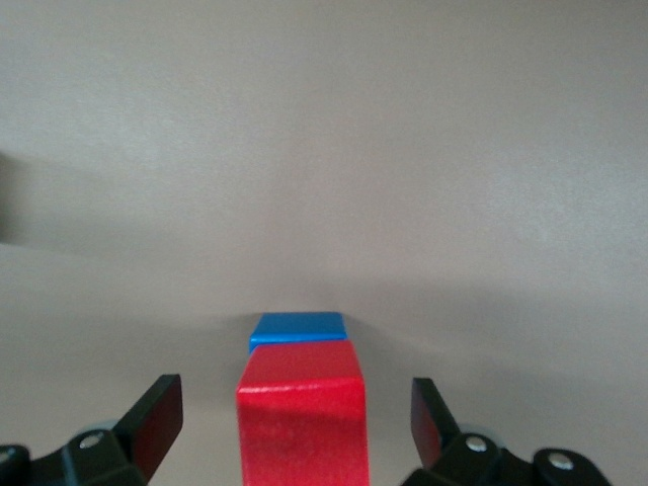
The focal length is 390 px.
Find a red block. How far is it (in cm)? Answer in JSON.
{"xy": [301, 419], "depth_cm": 14.4}
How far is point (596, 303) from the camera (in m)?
0.245
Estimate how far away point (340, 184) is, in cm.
23.6
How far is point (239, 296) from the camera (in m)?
0.239
